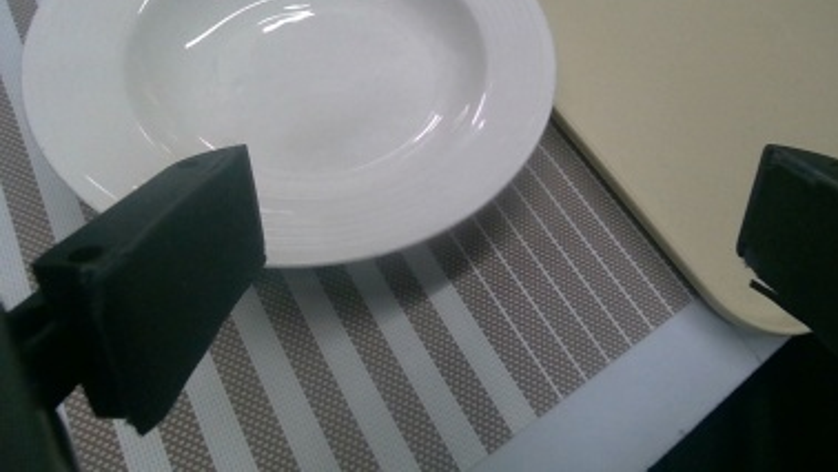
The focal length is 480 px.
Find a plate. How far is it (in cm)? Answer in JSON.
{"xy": [289, 74], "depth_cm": 23.0}
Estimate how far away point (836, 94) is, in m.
0.282
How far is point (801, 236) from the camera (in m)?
0.077
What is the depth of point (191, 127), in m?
0.208
